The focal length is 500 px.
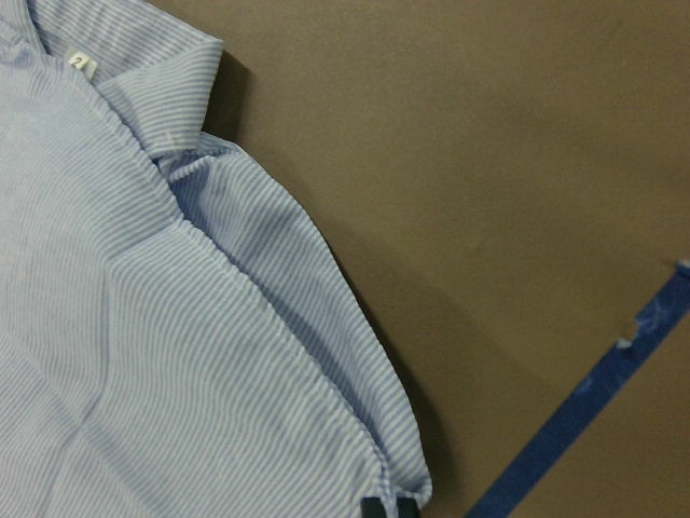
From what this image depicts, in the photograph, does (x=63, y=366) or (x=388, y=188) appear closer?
(x=388, y=188)

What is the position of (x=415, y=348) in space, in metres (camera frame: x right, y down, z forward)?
(0.026, 0.034, 0.185)

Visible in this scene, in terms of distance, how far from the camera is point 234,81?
0.724ft

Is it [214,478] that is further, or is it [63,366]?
[63,366]

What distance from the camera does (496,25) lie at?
179 mm

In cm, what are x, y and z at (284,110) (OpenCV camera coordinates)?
(-2.6, -6.2, 21.0)

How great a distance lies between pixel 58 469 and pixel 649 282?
240 millimetres

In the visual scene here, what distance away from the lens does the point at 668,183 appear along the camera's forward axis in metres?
0.157

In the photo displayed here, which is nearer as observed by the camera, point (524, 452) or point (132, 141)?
point (524, 452)

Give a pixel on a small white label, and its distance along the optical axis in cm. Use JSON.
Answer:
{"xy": [76, 60], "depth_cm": 25.1}

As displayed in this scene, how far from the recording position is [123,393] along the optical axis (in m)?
0.197

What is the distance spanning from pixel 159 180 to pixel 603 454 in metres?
0.190

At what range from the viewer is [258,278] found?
196mm

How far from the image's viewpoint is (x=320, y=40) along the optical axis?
8.10 inches

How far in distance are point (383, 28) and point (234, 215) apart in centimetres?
9.5

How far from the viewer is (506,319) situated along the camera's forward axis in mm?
173

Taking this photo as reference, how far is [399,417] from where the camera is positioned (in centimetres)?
16.1

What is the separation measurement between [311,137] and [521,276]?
0.099 m
